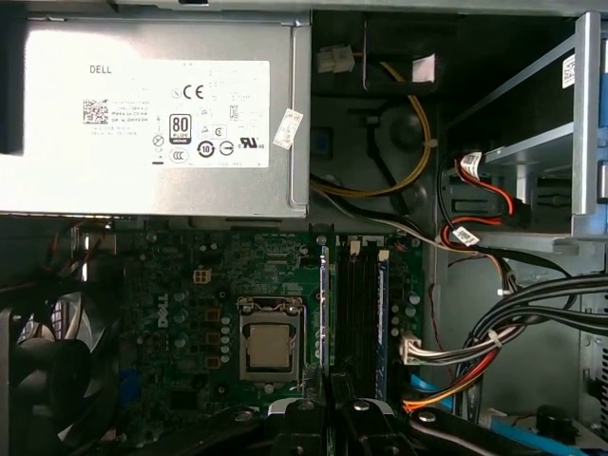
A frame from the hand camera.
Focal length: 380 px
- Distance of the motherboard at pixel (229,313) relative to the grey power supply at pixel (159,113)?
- 179 mm.
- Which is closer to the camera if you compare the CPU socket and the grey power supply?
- The grey power supply.
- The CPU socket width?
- 49 mm.
